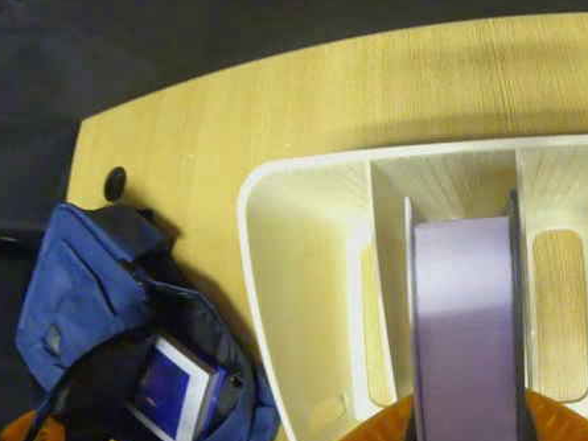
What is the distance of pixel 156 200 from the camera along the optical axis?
1.939ft

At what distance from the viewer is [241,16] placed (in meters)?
0.40

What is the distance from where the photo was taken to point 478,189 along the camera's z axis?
264 mm

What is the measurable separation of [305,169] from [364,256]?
0.599 feet

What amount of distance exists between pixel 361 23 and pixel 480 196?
28.7 centimetres

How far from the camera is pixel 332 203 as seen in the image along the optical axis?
0.35 meters

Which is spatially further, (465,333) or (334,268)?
(334,268)

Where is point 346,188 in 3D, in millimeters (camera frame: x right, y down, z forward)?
(38, -26, 304)

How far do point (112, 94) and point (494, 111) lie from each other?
540 mm

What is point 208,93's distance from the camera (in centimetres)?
57.4

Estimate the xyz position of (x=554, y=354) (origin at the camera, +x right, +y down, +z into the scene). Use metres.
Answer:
(0.225, 0.144, 0.312)

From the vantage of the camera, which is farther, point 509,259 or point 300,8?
point 300,8

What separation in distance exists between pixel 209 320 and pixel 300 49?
38.6cm

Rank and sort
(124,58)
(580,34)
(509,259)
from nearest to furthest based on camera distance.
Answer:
1. (509,259)
2. (580,34)
3. (124,58)

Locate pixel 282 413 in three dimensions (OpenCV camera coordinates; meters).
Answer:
(-0.021, 0.161, 0.291)

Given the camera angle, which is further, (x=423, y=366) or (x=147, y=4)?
(x=147, y=4)

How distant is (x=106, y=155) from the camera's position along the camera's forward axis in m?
0.66

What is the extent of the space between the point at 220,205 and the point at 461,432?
0.46 metres

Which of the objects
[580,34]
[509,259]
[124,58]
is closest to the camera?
[509,259]

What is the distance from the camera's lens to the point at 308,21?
42.2cm

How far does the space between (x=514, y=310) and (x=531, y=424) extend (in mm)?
42

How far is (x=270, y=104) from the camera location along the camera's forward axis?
521 mm

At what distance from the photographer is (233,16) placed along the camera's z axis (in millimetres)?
401
